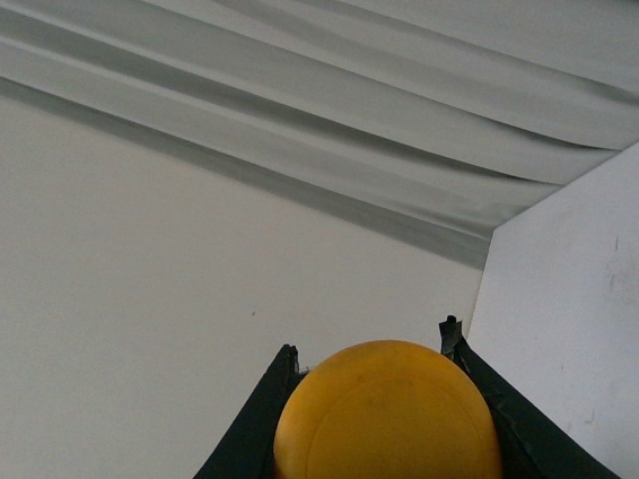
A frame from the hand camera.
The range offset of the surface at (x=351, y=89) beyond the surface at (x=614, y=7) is 19.1 cm.
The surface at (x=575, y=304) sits 59.2 cm from the camera.
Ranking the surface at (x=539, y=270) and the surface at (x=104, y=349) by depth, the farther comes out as the surface at (x=104, y=349).
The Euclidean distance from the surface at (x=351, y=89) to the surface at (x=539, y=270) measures 40.8 cm.
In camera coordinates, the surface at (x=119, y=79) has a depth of 70.6 cm.
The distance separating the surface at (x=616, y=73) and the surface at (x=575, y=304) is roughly 29.1 cm.
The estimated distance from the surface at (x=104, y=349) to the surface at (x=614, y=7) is 88.1 cm.
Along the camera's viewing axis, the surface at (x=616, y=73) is 45.3 cm out.
